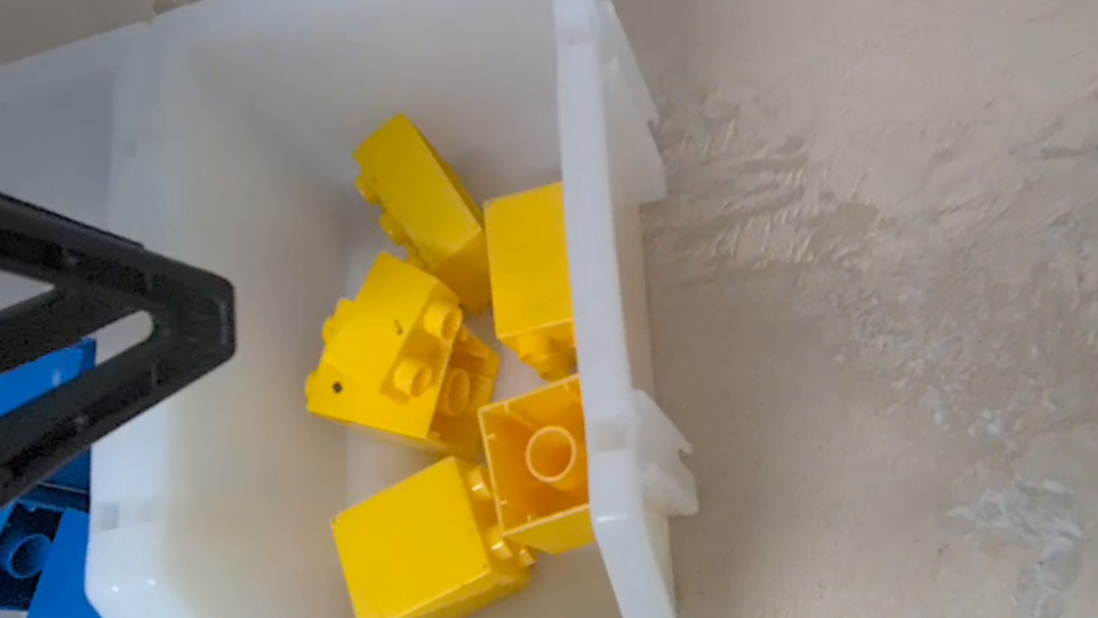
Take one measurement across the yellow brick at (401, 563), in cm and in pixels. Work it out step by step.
Physical size ~ 4.3 cm
Edges: (349, 590), (496, 517)
Size in pixels = sqrt((496 - 349)**2 + (590 - 517)**2) = 164 px
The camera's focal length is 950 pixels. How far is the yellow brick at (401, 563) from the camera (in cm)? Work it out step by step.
Depth = focal length * physical size / size in pixels = 950 * 4.3 / 164 = 24.9 cm
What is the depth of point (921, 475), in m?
0.250
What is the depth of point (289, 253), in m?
0.278
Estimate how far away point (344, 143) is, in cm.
29.1
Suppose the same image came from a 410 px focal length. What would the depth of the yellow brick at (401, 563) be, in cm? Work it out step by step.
Depth = focal length * physical size / size in pixels = 410 * 4.3 / 164 = 10.8 cm
